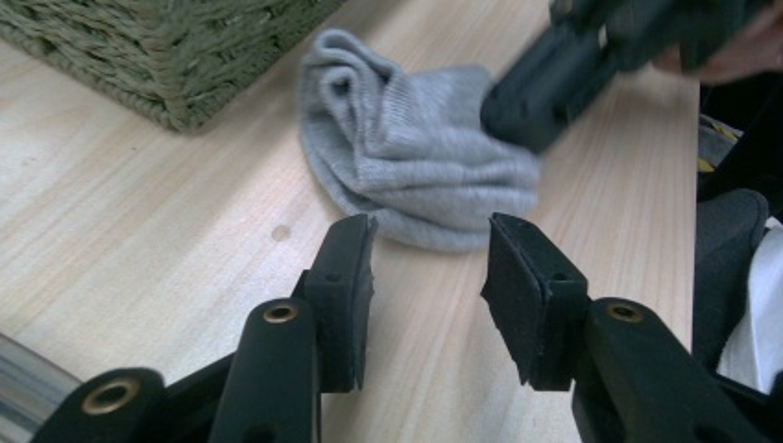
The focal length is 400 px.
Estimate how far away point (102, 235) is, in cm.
12.3
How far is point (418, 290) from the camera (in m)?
0.14
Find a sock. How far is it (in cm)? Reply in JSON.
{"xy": [416, 157], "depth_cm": 12.6}
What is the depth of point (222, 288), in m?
0.12
